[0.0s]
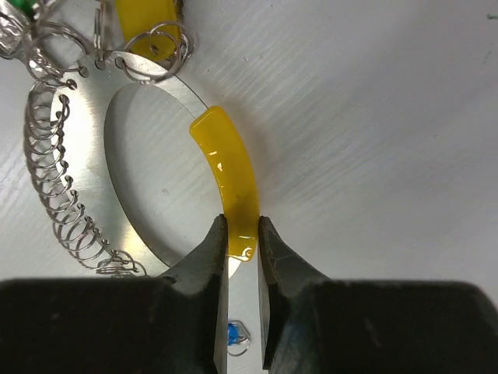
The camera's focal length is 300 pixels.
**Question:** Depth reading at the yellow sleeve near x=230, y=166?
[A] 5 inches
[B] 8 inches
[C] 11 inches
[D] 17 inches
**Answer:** [A] 5 inches

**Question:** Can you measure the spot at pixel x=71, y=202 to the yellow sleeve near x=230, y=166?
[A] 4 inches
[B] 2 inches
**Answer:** [A] 4 inches

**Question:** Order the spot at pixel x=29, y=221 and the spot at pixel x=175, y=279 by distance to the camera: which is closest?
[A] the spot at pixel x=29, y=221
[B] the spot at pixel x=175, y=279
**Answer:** [B] the spot at pixel x=175, y=279

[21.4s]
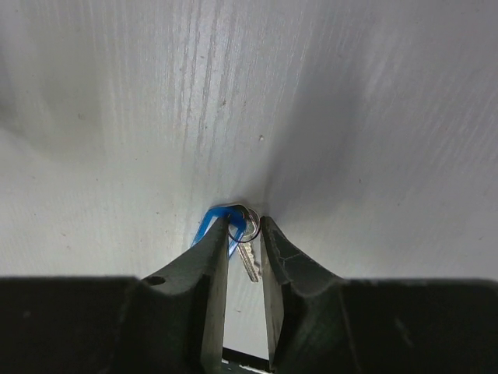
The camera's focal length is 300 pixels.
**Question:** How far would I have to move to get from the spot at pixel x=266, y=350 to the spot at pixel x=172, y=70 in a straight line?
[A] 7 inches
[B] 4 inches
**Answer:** [A] 7 inches

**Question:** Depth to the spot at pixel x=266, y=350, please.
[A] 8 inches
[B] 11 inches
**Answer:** [A] 8 inches

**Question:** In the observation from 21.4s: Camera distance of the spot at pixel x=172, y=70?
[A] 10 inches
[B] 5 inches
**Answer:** [B] 5 inches

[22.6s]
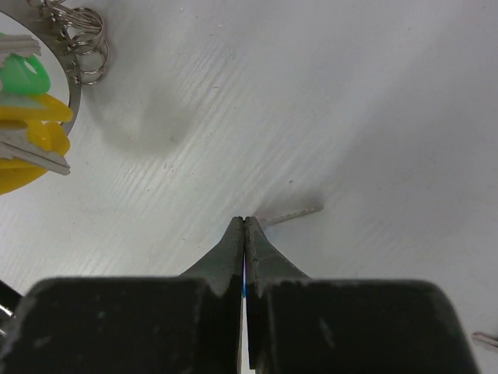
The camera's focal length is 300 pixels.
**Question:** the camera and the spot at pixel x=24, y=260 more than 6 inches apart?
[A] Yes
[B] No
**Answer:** [A] Yes

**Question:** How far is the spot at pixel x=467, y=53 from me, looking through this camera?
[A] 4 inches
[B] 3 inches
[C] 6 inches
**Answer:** [C] 6 inches

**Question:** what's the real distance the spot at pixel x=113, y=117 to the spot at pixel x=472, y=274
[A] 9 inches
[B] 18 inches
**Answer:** [A] 9 inches

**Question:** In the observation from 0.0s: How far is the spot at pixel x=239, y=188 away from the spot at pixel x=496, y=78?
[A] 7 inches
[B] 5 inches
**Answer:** [B] 5 inches

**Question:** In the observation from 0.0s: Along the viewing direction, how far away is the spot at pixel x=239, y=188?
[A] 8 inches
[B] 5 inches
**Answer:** [B] 5 inches

